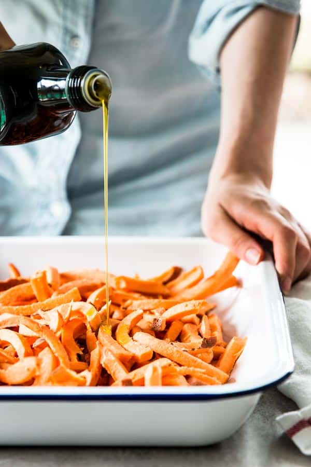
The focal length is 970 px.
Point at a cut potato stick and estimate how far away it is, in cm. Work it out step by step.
Pixel: (178, 355)
Opposite edges: (135, 334), (227, 378)
Size in pixels = √((227 − 135)² + (378 − 334)²) = 102 px
Actual size ≈ 8.0 cm
Depth = focal length × actual size / size in pixels = 970 × 8.0 / 102 = 76.1 cm
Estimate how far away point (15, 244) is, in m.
0.985
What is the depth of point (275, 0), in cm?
105.4
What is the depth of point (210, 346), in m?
0.801
